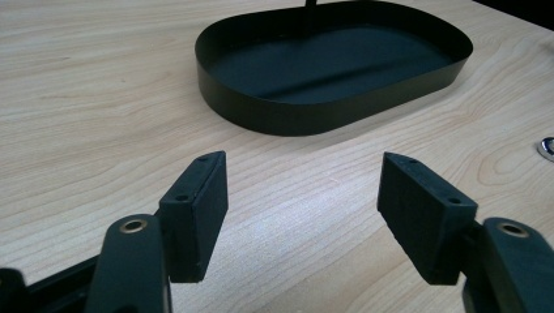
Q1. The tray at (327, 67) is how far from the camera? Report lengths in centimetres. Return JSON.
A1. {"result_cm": 28.5}

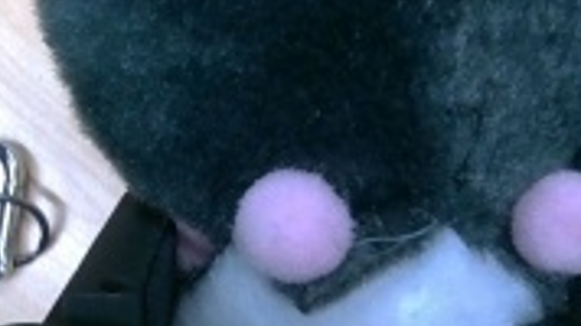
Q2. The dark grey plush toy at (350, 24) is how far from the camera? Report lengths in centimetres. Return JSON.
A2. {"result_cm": 6.9}

